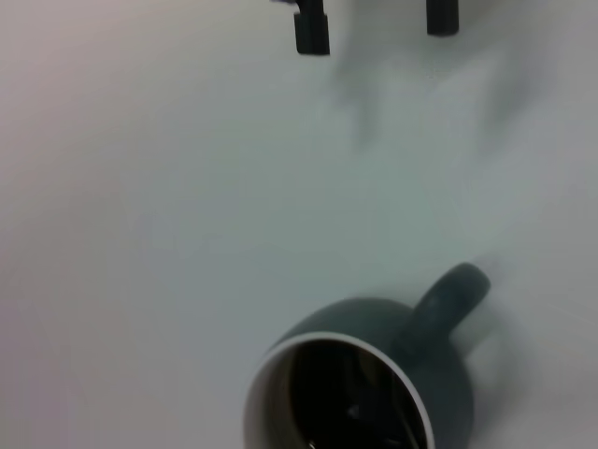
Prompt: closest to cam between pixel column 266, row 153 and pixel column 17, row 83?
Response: pixel column 266, row 153

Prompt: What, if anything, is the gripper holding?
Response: Nothing.

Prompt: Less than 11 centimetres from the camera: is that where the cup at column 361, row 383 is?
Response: no

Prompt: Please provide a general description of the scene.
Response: A grey-green mug with a dark interior stands on a plain, pale surface, partly cut off by the bottom edge of the image. Two black gripper fingertips are visible at the top, with soft shadows below them. The image is slightly blurry, and the rest of the surface appears empty.

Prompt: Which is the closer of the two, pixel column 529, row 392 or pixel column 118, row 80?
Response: pixel column 529, row 392

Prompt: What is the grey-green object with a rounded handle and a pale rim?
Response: A mug.

